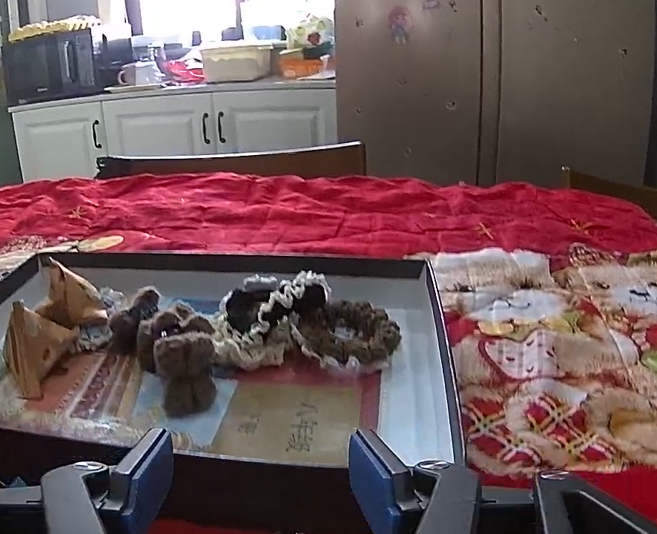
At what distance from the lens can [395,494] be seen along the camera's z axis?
9.2cm

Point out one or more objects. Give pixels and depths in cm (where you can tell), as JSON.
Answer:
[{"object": "black lace-edged scrunchie", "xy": [278, 300]}, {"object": "black shallow box tray", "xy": [444, 358], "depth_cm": 29.5}]

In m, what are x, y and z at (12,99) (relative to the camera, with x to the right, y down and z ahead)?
(-1.308, -0.736, 1.987)

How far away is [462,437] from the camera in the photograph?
225 mm

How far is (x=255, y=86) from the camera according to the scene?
1.835 m

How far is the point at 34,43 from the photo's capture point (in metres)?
1.868

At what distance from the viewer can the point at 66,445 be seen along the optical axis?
216 mm

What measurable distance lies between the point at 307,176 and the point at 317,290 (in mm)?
578

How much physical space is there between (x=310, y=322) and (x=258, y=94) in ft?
5.354

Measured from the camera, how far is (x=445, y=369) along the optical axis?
29.2cm

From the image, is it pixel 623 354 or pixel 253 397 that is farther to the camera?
pixel 623 354

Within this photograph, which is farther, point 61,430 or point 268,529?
point 61,430

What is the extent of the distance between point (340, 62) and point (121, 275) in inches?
46.03

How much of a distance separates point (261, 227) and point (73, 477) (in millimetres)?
493

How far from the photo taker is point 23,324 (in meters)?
0.297

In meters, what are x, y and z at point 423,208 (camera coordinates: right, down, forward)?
(0.109, -0.068, 0.623)

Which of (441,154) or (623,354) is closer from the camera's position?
(623,354)

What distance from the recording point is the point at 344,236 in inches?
21.31
